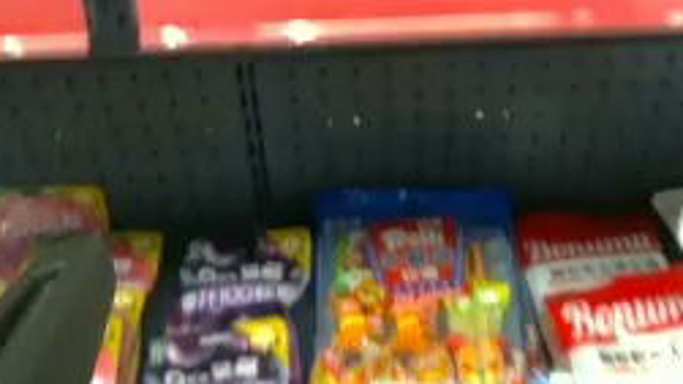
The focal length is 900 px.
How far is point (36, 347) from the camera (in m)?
0.10
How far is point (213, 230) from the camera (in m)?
0.76
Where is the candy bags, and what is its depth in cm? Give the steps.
Location: (412, 320)
Edge pixels: (317, 314), (521, 314)
Size in the image = 521 - 317 = 204 px
Real size: about 14.8 cm
Depth = focal length * real size / size in the image = 900 * 14.8 / 204 = 65.3 cm
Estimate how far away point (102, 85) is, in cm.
65.3
